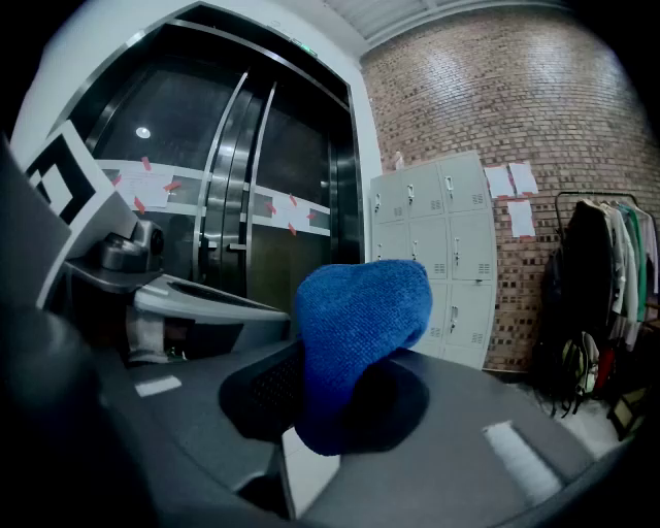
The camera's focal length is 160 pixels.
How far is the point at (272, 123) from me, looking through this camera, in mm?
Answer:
911 mm
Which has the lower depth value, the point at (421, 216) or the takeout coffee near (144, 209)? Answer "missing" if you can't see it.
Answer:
missing
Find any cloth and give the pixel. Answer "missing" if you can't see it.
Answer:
(351, 341)
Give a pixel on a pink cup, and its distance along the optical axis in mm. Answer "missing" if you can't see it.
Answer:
missing
